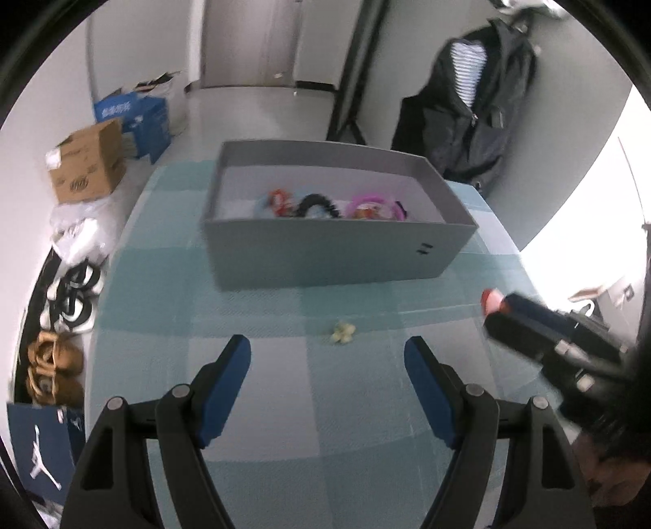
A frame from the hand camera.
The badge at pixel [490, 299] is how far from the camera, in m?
0.128 metres.
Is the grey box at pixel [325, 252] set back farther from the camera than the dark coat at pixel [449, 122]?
Nope.
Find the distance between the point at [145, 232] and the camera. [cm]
16.9 centimetres.
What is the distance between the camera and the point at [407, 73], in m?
0.693 metres.
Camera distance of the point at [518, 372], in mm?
161 millimetres.
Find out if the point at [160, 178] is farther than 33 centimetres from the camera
Nope.
